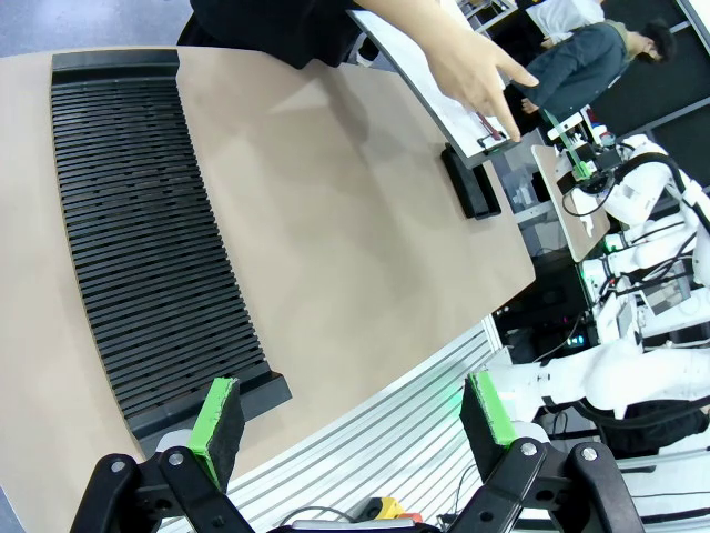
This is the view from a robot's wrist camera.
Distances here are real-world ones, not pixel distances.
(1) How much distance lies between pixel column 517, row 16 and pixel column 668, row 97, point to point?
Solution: Approx. 1.94 m.
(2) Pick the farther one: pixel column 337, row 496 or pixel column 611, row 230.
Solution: Pixel column 611, row 230.
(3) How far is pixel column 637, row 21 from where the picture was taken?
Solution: Approx. 2.65 m.
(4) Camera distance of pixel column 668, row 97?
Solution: Approx. 2.88 m.
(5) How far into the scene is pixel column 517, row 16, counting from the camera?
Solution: Approx. 2.51 m.
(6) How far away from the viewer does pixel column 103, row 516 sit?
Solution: Approx. 0.07 m.
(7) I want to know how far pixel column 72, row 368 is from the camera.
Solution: Approx. 0.32 m.
